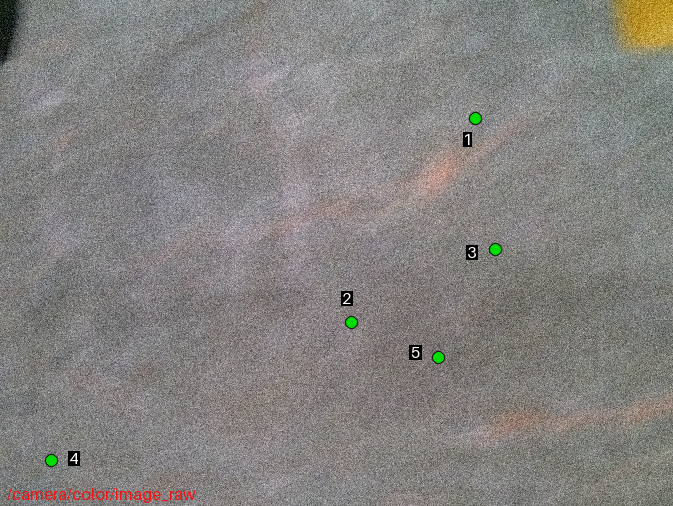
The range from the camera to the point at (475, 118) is 0.22m.
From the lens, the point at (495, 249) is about 0.23m away.
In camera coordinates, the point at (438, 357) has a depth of 0.24m.
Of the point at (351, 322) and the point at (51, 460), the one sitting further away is the point at (51, 460).
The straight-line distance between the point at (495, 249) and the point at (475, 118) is 0.05m.
